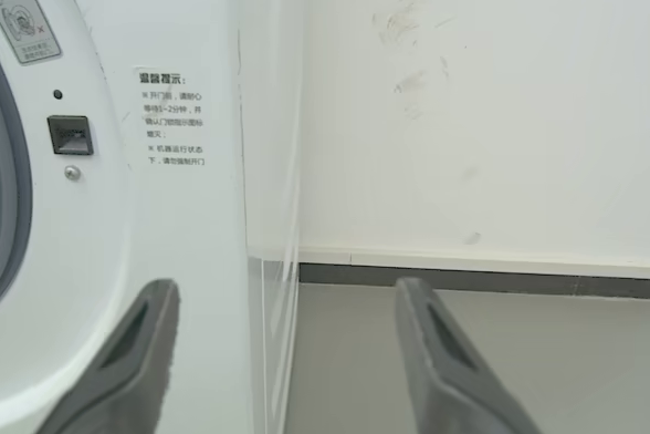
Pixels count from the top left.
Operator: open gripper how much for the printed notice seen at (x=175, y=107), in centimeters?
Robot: Roughly 3.3 centimeters.
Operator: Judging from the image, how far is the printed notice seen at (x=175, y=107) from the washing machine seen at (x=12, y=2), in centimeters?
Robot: They're about 10.0 centimeters apart.
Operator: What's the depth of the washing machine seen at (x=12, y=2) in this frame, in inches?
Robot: Its depth is about 10.8 inches.
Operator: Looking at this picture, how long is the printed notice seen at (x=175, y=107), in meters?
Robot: 0.051 meters end to end.
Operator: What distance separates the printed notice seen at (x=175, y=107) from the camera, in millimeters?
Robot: Approximately 275 millimeters.
